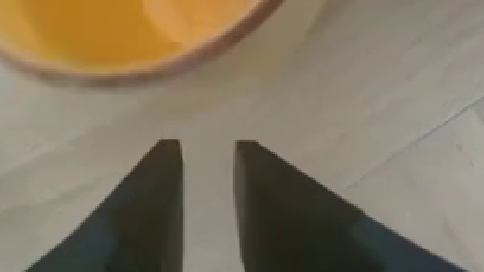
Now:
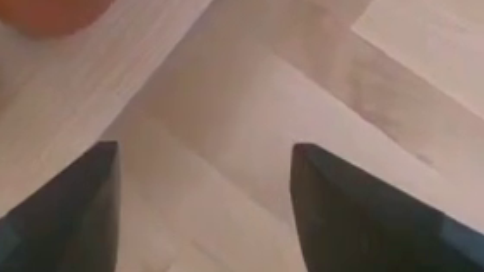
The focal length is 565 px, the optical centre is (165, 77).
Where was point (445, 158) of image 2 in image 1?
out of view
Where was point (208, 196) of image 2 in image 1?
[482, 175]
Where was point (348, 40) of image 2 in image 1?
out of view
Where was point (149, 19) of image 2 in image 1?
out of view
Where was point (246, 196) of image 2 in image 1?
out of view
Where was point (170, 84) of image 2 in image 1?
hidden
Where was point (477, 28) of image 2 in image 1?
out of view
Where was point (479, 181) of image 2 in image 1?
out of view
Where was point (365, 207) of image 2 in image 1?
on the gripper
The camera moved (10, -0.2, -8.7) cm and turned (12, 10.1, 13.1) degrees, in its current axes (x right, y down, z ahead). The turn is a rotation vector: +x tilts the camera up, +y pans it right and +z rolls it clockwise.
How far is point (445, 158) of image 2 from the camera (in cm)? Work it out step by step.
In image 1: out of view, so can't triangulate
Depth by eye ~ 37.6 cm
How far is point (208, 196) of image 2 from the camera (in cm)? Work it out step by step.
In image 1: (482, 175)
Lens distortion: small
Corrected for the turn = (482, 175) rotated by (-12, -10.1, -13.1) degrees = (399, 226)
Parallax in x = 399 - 208 = 191 px
Pixels from centre = 399 - 165 = 234 px
Depth = (focal length * move right - pixels from centre * move ahead) / parallax = (565 * 10 - 234 * (-8.7)) / 191 = (5650 - (-2035.8)) / 191 = 7685.8 / 191 = 40.2 cm
